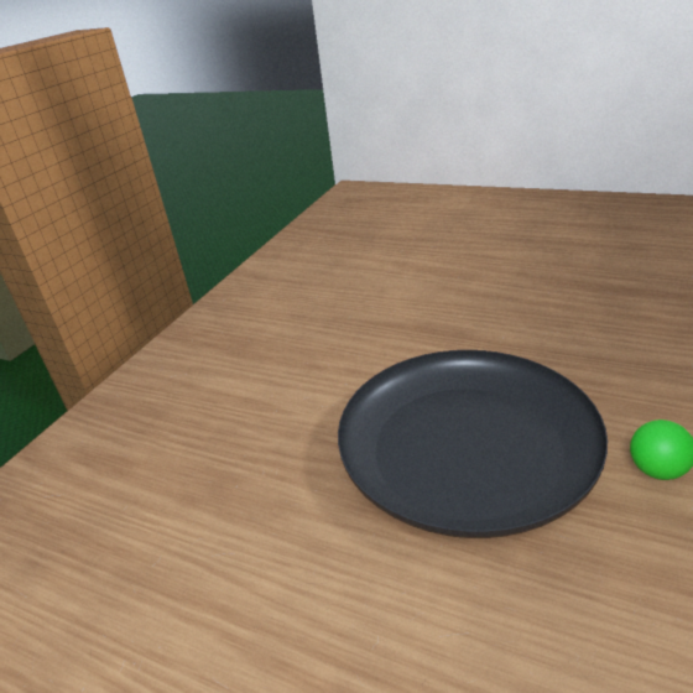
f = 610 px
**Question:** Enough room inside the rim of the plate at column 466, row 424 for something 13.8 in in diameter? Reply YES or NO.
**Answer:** NO.

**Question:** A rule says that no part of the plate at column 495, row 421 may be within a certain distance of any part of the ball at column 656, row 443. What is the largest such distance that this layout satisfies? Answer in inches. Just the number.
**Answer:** 0.6

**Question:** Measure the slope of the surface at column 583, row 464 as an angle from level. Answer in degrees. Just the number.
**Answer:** 27

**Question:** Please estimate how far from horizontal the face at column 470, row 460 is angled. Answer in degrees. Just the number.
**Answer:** 0

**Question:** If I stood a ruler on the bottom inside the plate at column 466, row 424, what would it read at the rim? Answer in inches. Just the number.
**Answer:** 0.9

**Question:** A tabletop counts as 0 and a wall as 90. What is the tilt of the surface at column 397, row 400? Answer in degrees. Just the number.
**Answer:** 20

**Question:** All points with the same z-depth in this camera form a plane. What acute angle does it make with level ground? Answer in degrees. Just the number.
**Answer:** 56

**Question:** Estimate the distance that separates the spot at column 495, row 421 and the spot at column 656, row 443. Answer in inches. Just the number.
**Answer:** 4.9

